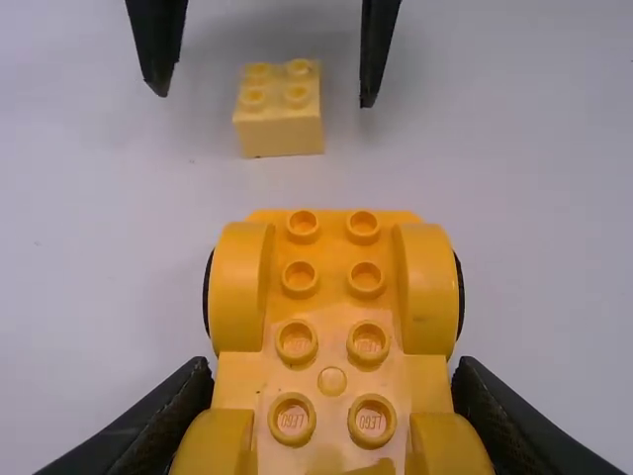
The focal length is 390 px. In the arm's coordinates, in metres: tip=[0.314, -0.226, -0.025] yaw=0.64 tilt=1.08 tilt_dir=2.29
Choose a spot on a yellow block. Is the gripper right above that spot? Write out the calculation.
Yellow block: pixel (278, 123)
Spot straight below the gripper: (327, 381)
Gap right in the picture ≈ -0.016 m
Gap up in the picture ≈ 0.092 m
Picture right, in the arm's axes = (cos(yaw), sin(yaw)) = (cos(0.64), sin(0.64)) = (0.802, 0.597)
Picture up, in the arm's axes = (-sin(yaw), cos(yaw)) = (-0.597, 0.802)
Move = gap right · picture right + gap up · picture up = -0.016 · (0.802, 0.597) + 0.092 · (-0.597, 0.802) = (-0.068, 0.064) m
Target = tip + move = (0.314, -0.226) + (-0.068, 0.064) = (0.246, -0.162) m
Length of the move = √((-0.068)² + 0.064²) = 0.093 m
Lined up (within 0.02 m)? 0.093 ≥ 0.02, so no
